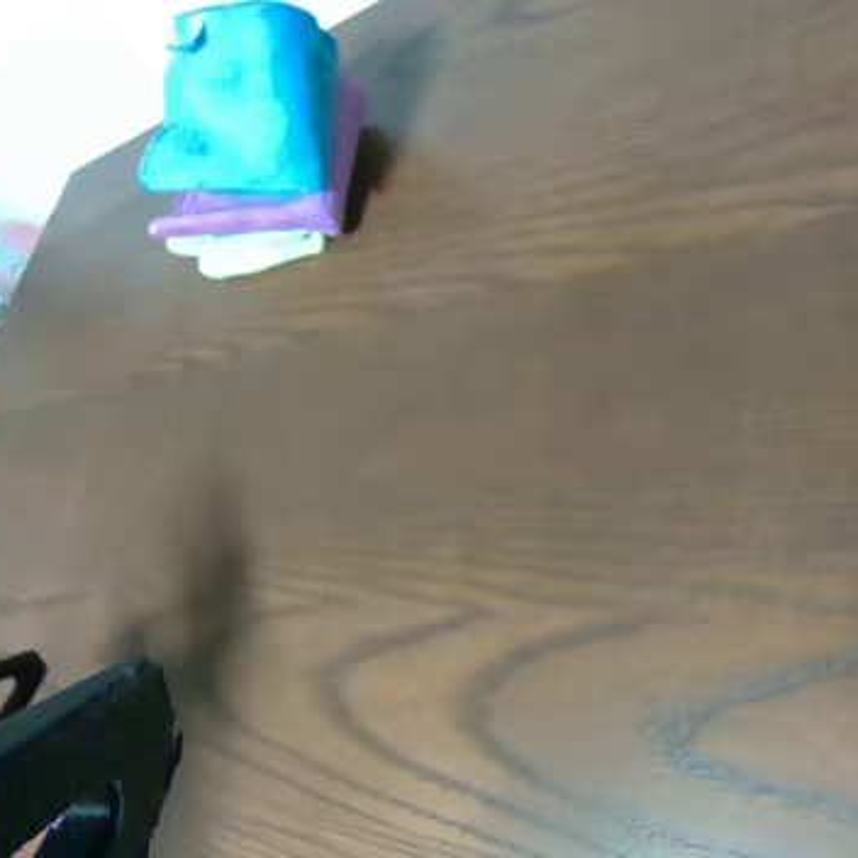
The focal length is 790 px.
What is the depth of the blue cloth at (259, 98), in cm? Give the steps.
Actual span ≈ 11.1 cm
Opposite edges: (166, 96), (334, 100)
Span in pixels = √((334 − 166)² + (100 − 96)²) = 168 px
Distance = focal length × actual span ÷ span in pixels = 790 × 11.1 ÷ 168 = 52.2 cm
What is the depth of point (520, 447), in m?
0.391
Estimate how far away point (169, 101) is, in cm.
52.6
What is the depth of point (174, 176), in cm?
53.5
